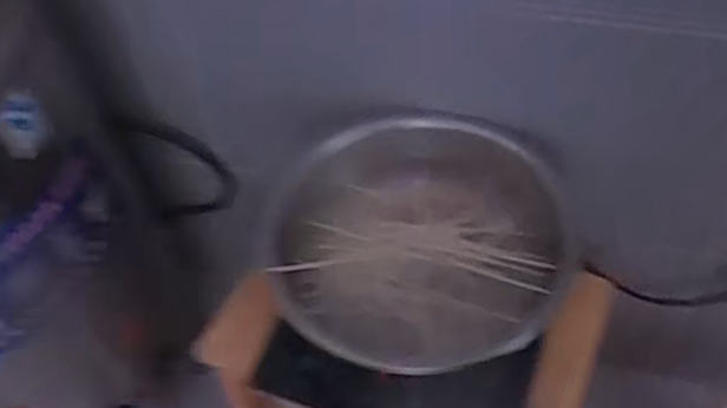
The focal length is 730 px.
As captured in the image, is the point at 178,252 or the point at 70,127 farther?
the point at 178,252

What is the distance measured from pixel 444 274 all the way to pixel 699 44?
1.393 ft

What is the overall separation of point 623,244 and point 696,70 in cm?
34.0

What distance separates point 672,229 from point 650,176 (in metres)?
0.10

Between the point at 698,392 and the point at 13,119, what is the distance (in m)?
1.25

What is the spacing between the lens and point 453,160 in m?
1.10

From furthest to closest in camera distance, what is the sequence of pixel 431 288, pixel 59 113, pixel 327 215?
pixel 59 113, pixel 327 215, pixel 431 288

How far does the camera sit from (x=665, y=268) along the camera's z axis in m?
1.16

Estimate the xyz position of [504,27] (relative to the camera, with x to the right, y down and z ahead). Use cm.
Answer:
(18.2, -22.7, 93.7)

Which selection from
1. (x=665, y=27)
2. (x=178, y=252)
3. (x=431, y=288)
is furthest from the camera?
(x=178, y=252)

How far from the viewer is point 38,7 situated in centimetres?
115.7

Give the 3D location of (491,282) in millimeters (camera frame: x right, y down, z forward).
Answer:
(169, 103, 958)

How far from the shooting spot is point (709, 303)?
3.995 ft

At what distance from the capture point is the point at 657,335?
128.2cm

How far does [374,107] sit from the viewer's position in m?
1.62

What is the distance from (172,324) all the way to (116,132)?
35.5 centimetres

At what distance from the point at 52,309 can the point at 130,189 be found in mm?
444

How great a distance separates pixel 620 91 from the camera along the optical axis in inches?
39.82

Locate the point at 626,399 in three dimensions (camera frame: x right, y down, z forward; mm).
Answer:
(494, 367, 1369)

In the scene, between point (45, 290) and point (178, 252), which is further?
point (178, 252)

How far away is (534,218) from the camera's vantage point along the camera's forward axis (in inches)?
41.26

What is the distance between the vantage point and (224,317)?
1088mm
